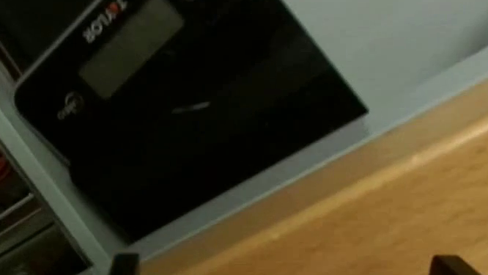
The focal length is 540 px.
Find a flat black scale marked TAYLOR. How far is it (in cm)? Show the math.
Pixel: (182, 78)
Endpoints: (70, 176), (286, 7)
Size in the image = sqrt((286 - 70)^2 + (176 - 7)^2) = 274 px
Actual size ≈ 15.1 cm
Depth = focal length * actual size / size in the image = 540 * 15.1 / 274 = 29.8 cm
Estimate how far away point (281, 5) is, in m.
0.273
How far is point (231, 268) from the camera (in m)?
0.198
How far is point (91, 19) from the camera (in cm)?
28.4
